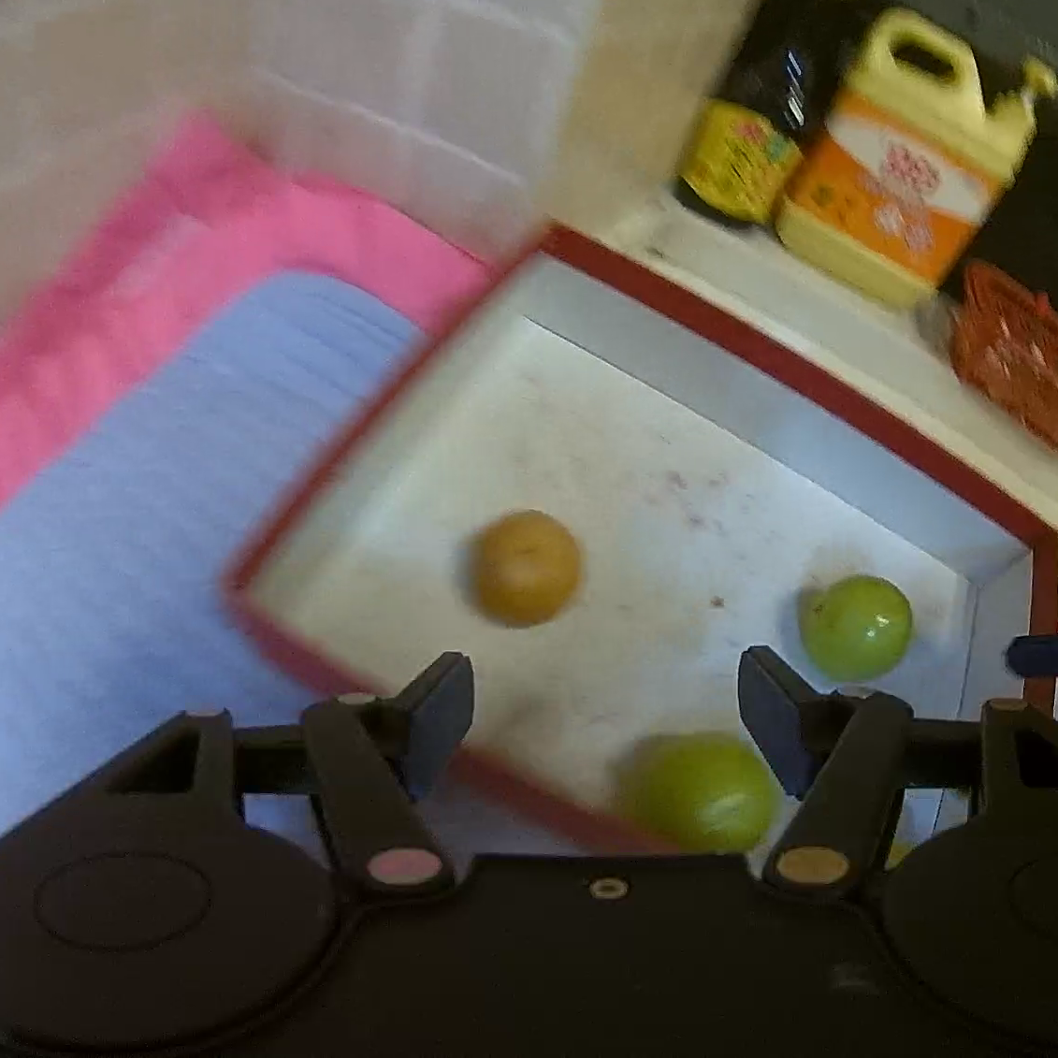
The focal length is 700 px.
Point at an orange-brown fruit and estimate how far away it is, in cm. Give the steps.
Location: (527, 566)
Endpoints: (467, 569), (584, 569)
Span in pixels = 584 - 467 = 117 px
Real span ≈ 4.4 cm
Depth = focal length · real span / span in pixels = 700 · 4.4 / 117 = 26.3 cm
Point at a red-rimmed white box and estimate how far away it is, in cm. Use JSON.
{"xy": [791, 367], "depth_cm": 31.4}
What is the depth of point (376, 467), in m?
0.27
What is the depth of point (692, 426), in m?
0.35
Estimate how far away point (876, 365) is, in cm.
53.8
